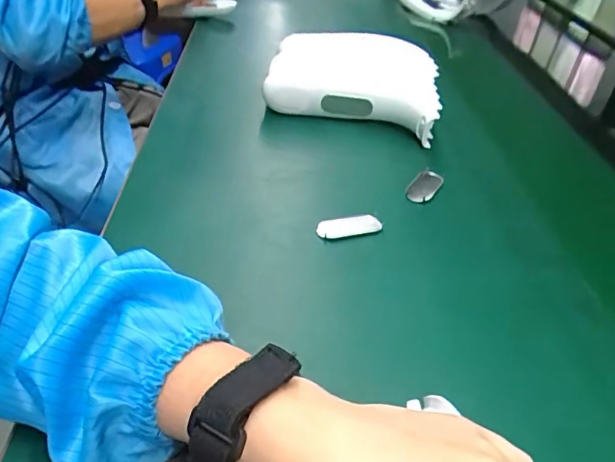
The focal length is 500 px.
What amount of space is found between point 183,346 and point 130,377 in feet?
0.087

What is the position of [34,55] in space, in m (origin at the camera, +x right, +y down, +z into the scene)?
(-0.357, -0.230, 0.665)

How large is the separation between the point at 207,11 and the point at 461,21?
0.526 m

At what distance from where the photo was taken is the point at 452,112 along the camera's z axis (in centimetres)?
56.6

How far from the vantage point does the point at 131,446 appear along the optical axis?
0.806ft

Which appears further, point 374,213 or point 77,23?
point 77,23

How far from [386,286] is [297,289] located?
0.252 ft

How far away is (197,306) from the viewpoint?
0.893ft

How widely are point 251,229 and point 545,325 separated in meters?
0.257

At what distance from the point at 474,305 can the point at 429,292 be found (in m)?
0.039

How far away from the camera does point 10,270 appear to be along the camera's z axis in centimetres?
26.0

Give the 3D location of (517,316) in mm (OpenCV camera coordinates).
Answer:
(175, 71, 415)

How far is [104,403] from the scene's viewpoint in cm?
22.2

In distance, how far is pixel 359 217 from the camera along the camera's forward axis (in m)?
0.448

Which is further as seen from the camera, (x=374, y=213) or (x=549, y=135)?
(x=549, y=135)

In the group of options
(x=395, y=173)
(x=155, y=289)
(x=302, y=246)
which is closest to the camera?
(x=155, y=289)

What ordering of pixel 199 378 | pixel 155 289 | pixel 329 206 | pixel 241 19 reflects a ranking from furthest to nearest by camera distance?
pixel 241 19 > pixel 329 206 > pixel 155 289 > pixel 199 378

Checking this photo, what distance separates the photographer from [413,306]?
16.93 inches

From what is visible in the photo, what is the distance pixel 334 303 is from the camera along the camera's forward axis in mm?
429

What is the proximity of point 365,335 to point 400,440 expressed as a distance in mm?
234

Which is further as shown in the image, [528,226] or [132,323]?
[528,226]

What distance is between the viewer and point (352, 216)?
45.5cm

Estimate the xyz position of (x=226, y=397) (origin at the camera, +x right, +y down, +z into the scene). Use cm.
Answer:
(-3.3, 6.9, 20.6)
